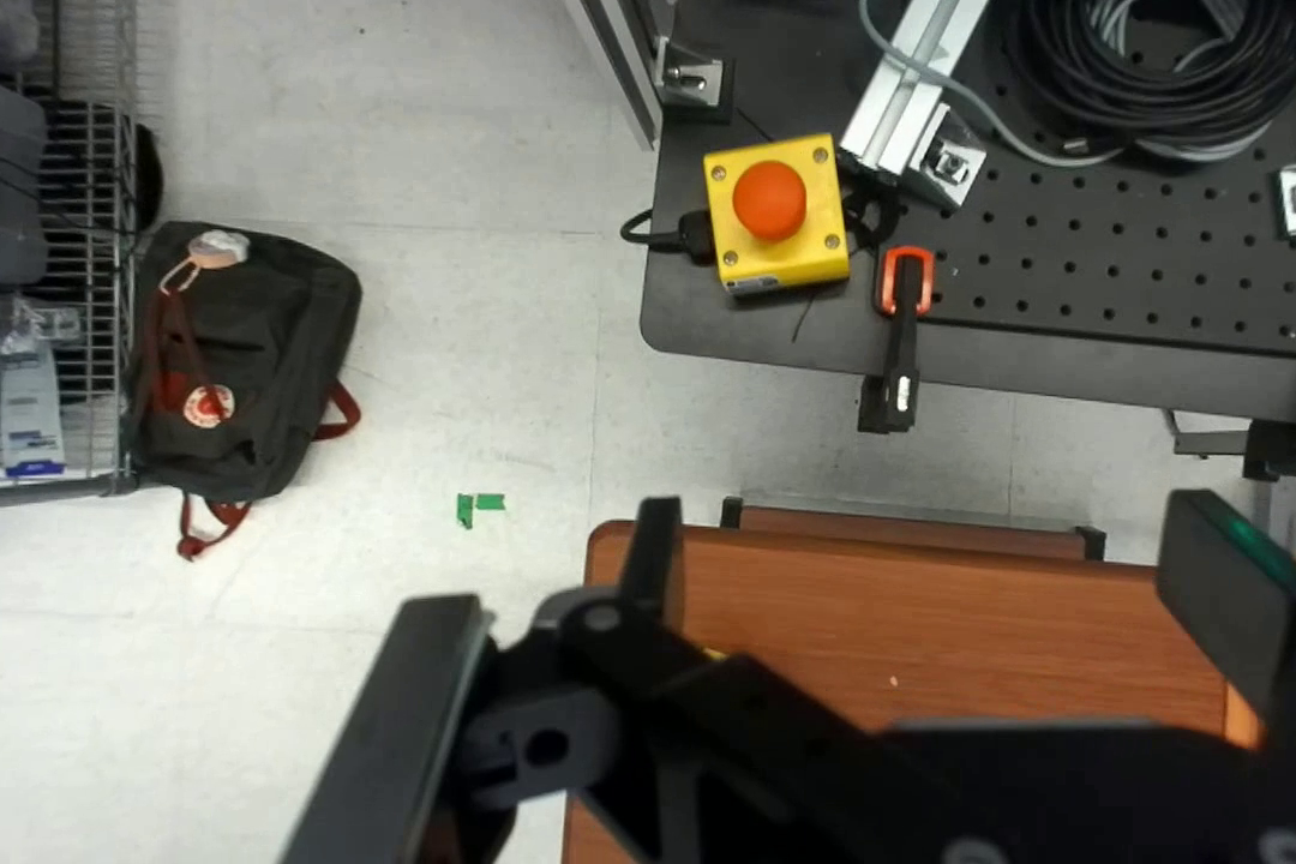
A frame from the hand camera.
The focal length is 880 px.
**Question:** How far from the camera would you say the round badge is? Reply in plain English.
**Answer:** The scene depth at the round badge is 1.22 m.

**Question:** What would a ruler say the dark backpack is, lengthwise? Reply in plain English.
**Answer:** At full length, the dark backpack measures close to 0.45 m.

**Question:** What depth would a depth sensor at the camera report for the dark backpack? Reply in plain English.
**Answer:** The dark backpack lies at roughly 1.21 m from the camera.

